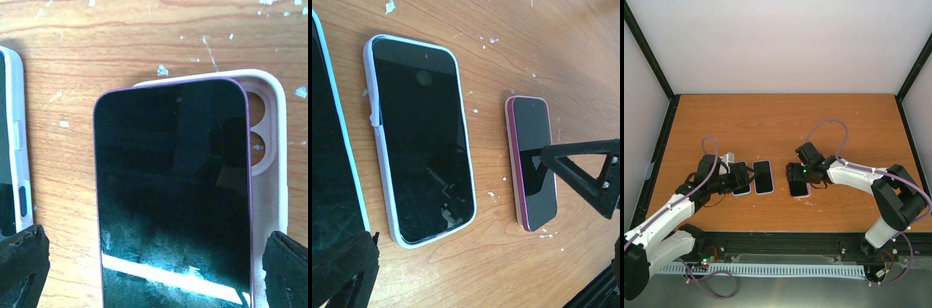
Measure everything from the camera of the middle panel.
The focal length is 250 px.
Q1. the white-cased phone at (420,141) relative to the jaws, all three axes please
A1. Should be 5.6 cm left, 0.2 cm up and 10.1 cm forward.

Q2. The blue-edged phone at (314,160) within 18 cm of the fingers' ends?
A2. Yes.

